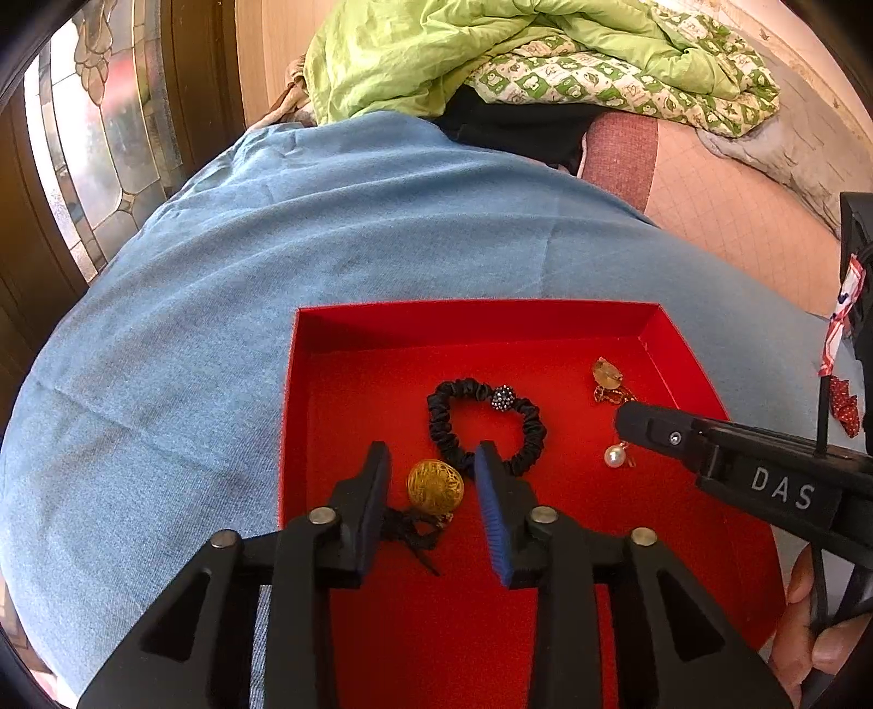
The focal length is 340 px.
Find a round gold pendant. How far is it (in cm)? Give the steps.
Position in the image: (435, 486)
Edges: (407, 477), (462, 498)
Apparent size = sqrt((462 - 407)**2 + (498 - 477)**2) = 59 px
Real size ~ 2.5 cm
Depth = focal length * real size / apparent size = 340 * 2.5 / 59 = 14.4 cm
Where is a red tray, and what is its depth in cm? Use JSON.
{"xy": [416, 638], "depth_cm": 10.1}
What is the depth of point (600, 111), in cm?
35.9
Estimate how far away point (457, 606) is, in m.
0.11
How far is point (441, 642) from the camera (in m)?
0.10
